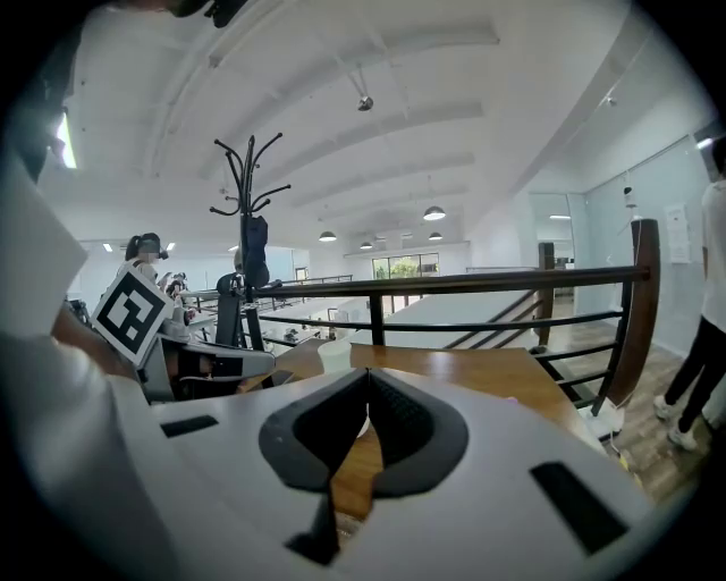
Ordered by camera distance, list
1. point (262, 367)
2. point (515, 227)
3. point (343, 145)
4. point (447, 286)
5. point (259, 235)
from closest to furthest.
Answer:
point (262, 367) < point (259, 235) < point (447, 286) < point (515, 227) < point (343, 145)

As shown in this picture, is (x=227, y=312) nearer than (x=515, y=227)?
Yes

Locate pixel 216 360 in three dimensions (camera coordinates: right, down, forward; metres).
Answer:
(-0.143, 0.071, 0.121)

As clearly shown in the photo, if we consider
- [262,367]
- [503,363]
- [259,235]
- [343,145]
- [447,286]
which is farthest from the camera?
[343,145]

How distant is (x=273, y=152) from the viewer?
2684 mm

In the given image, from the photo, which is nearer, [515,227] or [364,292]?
[364,292]

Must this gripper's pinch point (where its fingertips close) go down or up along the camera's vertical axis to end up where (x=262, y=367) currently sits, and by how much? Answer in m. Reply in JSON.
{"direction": "down", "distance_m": 0.038}

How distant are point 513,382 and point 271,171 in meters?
4.864

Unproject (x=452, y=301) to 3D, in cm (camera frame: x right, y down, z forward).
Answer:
(103.6, 19.8, 198.0)

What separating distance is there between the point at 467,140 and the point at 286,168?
12.692 feet

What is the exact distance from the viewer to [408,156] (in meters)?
3.057

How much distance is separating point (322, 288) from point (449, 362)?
69.9 centimetres

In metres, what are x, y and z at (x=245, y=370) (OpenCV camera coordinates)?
(-0.127, 0.089, 0.144)

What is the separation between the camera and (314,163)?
10.513 feet

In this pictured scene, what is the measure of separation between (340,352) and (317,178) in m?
4.519

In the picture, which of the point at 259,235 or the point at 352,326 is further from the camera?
the point at 352,326

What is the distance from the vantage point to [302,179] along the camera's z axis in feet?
11.983

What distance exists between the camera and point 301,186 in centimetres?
389.0

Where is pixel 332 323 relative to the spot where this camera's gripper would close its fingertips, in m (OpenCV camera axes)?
(-0.196, 0.170, 0.852)

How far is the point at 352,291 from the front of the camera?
842 millimetres

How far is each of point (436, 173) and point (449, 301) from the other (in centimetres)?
325.6

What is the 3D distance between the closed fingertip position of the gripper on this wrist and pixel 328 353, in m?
0.191

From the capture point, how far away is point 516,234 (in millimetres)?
2322

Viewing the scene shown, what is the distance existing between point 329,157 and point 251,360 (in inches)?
160.59

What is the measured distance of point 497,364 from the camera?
447 millimetres

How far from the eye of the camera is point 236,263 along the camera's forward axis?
61.3cm

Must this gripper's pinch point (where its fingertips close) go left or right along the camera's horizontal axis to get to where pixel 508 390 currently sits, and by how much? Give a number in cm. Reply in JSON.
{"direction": "right", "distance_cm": 37.3}
